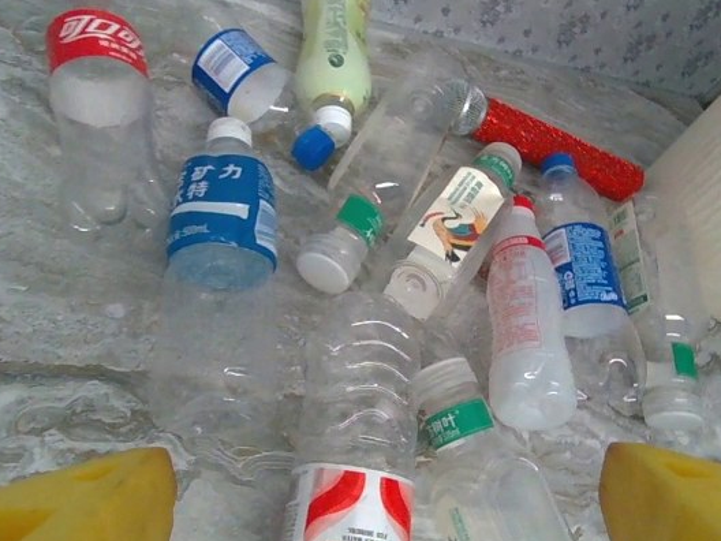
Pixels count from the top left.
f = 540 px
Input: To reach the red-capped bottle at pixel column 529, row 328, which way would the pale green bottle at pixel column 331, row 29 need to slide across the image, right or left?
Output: right
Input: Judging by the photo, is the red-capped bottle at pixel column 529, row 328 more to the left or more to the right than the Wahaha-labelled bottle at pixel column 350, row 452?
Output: right
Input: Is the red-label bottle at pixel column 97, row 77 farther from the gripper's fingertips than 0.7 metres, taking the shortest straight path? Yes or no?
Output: No
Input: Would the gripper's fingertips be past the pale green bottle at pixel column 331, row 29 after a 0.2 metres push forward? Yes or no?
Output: No
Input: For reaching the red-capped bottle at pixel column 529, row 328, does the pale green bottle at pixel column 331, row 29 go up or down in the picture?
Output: down
